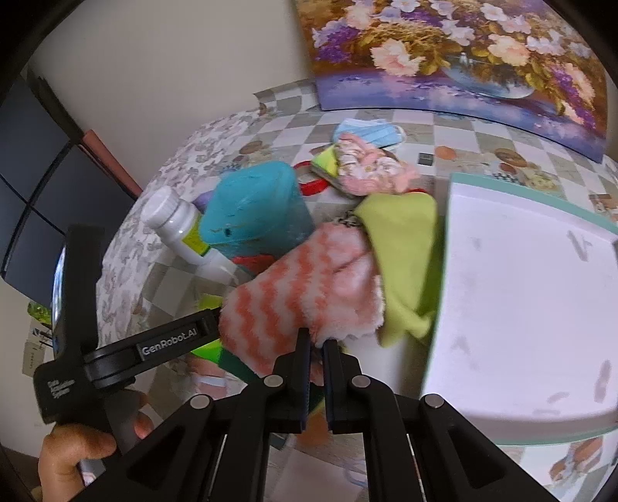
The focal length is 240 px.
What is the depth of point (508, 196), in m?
0.18
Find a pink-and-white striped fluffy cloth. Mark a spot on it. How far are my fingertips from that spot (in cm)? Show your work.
Where the fingertips would meet: at (315, 337), depth ≈ 12.9 cm
Pink-and-white striped fluffy cloth: at (325, 286), depth ≈ 13.4 cm
Forward = object depth - fingertip depth = 13.4 - 12.9 = 0.5 cm
Right of the fingertips ≈ 0.6 cm
Down from the fingertips ≈ -2.8 cm
Total distance = √(forward² + right² + down²) = √(0.5² + 0.6² + (-2.8)²) = 2.9 cm
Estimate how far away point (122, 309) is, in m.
0.32
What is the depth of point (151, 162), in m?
0.92
